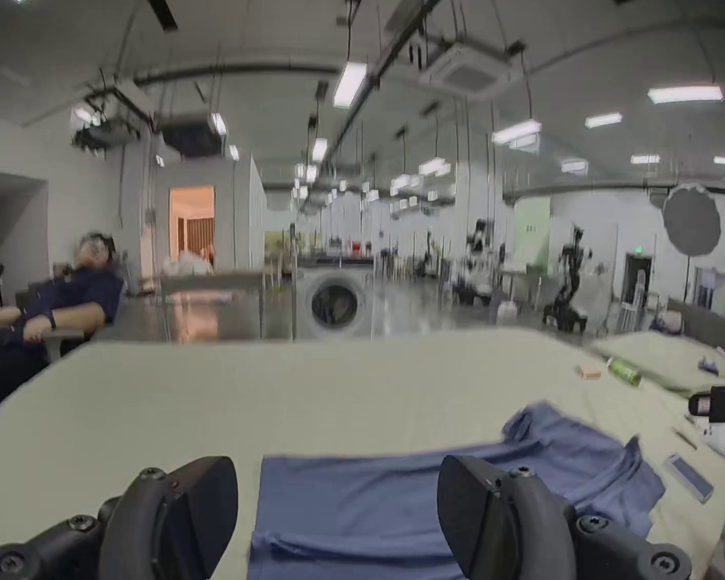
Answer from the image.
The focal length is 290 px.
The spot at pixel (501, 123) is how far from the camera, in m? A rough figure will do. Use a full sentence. From the viewpoint of this photo, the spot at pixel (501, 123) is 7.0 m away.
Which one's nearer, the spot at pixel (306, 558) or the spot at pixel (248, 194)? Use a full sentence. In the depth comparison of the spot at pixel (306, 558) and the spot at pixel (248, 194), the closer one is the spot at pixel (306, 558).
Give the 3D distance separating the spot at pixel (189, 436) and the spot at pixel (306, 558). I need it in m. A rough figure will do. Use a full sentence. Measured point to point, the spot at pixel (189, 436) and the spot at pixel (306, 558) are 0.3 m apart.
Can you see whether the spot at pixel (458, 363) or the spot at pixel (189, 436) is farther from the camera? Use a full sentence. Of the spot at pixel (458, 363) and the spot at pixel (189, 436), the more remote from the camera is the spot at pixel (458, 363).
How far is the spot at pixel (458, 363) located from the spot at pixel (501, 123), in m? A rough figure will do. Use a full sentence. The distance of the spot at pixel (458, 363) from the spot at pixel (501, 123) is about 8.7 m.
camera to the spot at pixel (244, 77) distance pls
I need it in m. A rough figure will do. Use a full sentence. The spot at pixel (244, 77) has a depth from the camera of 5.7 m.
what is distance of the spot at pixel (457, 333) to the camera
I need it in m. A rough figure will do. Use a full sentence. In this image, the depth of the spot at pixel (457, 333) is roughly 1.2 m.
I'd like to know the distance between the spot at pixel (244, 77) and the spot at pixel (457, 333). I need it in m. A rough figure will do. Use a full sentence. The segment joining the spot at pixel (244, 77) and the spot at pixel (457, 333) has a length of 7.9 m.
